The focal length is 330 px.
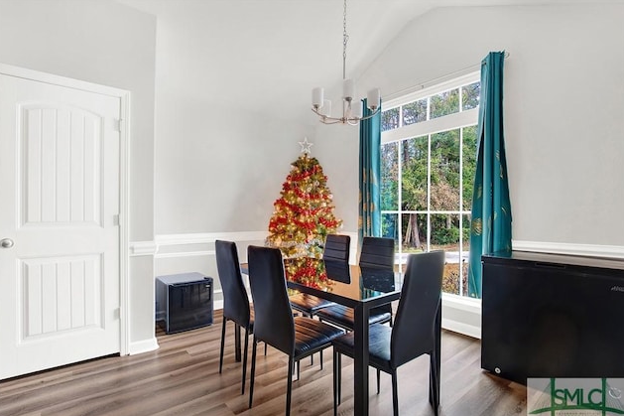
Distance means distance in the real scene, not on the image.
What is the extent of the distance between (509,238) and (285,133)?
10.6 ft

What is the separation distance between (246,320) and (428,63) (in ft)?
10.7

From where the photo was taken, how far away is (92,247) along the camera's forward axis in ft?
8.83

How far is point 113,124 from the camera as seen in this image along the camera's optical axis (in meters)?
2.78

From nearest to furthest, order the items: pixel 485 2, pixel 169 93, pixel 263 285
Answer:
pixel 263 285, pixel 485 2, pixel 169 93

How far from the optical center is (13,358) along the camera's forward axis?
239cm

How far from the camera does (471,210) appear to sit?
3.16 meters

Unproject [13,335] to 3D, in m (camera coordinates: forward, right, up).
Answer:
(2.38, -2.18, -0.92)

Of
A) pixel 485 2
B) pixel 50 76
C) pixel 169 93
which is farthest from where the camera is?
pixel 169 93

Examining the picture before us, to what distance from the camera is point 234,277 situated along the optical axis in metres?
2.29

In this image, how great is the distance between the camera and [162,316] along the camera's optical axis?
143 inches

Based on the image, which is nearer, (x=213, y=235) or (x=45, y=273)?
(x=45, y=273)

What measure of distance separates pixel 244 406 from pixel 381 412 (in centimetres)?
86

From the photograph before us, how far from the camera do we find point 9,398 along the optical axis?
2166 millimetres

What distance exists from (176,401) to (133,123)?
2.24m

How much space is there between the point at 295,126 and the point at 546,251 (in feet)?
11.6

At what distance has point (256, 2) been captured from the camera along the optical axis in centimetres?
313

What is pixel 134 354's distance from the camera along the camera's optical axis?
9.31 feet

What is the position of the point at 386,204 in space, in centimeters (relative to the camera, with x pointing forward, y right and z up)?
(428, 97, 5)

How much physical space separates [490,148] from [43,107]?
3.71 meters

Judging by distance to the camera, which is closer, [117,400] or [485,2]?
[117,400]

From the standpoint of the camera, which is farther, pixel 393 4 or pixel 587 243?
pixel 393 4

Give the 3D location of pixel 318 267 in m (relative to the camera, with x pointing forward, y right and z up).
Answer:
(2.73, 0.06, -0.50)
